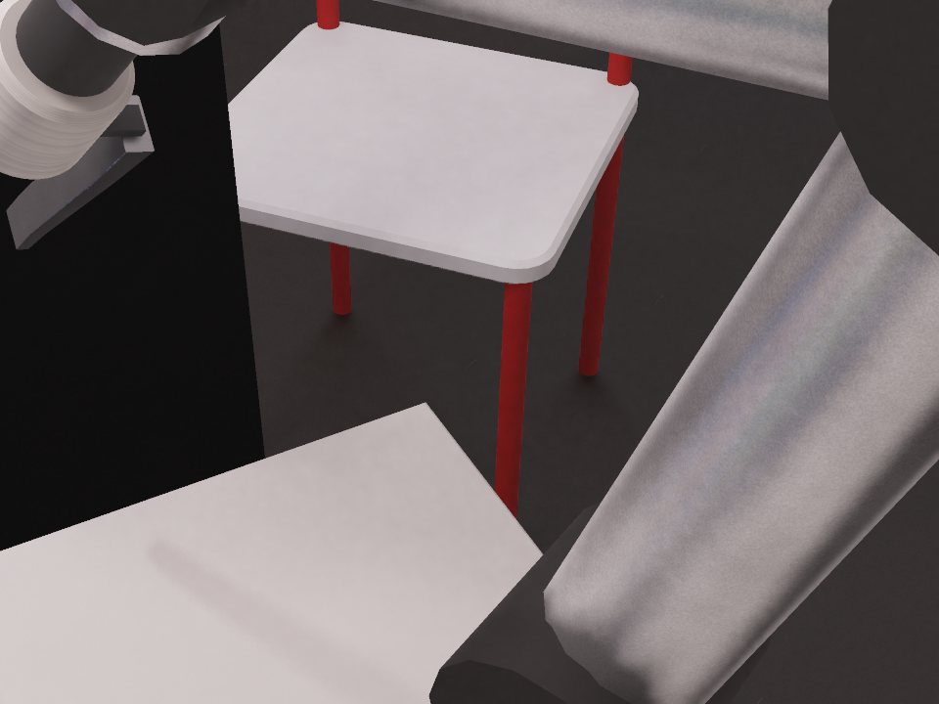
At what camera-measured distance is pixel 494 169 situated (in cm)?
145.9

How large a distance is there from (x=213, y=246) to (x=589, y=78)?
2.159 feet

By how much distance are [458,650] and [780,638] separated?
1145 millimetres

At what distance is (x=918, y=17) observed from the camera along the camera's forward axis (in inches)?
10.03

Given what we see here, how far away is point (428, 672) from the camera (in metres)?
0.670

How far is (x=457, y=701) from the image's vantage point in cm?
49.5

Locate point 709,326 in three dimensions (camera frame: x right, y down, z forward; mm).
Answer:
(356, -38, 1995)

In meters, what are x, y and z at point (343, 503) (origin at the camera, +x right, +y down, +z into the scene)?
(-0.071, 0.085, 0.756)

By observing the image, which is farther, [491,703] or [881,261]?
[491,703]

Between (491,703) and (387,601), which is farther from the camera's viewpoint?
(387,601)

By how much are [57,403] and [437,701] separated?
28.35 inches

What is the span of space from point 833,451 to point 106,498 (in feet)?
3.219

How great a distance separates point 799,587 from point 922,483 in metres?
1.443

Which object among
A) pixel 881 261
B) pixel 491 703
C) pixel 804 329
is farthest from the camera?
pixel 491 703

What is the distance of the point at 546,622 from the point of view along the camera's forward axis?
47.9 cm

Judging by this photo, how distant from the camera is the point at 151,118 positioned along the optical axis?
3.351ft

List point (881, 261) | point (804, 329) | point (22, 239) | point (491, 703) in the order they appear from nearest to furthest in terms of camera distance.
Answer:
point (881, 261) < point (804, 329) < point (491, 703) < point (22, 239)

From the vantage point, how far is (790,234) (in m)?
0.337

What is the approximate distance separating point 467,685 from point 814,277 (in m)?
0.227

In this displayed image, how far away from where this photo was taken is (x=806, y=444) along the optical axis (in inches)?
13.71

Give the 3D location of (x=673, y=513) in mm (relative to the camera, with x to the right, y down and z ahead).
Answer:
(60, 47, 395)

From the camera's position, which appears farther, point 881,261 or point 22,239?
point 22,239

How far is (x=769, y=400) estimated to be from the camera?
34.9 cm
